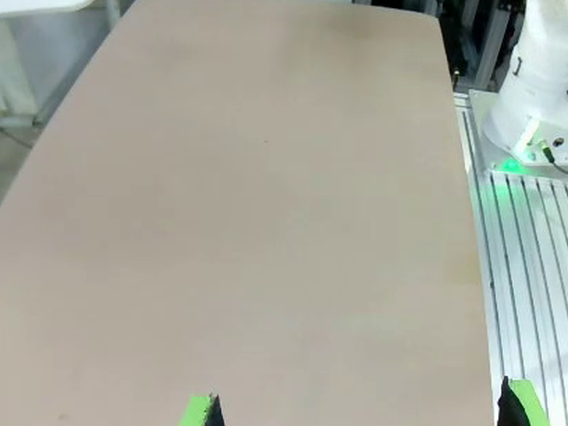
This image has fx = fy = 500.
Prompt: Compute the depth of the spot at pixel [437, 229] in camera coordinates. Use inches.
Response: 22.7

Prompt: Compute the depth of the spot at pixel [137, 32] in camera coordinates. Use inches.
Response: 34.0

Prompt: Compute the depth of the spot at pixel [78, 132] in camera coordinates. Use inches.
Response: 26.8

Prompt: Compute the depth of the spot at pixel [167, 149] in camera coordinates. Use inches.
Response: 25.8

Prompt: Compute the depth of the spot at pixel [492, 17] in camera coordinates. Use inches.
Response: 72.5

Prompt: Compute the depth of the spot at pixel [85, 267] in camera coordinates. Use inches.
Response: 21.0

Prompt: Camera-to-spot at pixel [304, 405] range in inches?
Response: 17.3

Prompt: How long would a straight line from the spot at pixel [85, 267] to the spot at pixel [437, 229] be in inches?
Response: 16.1

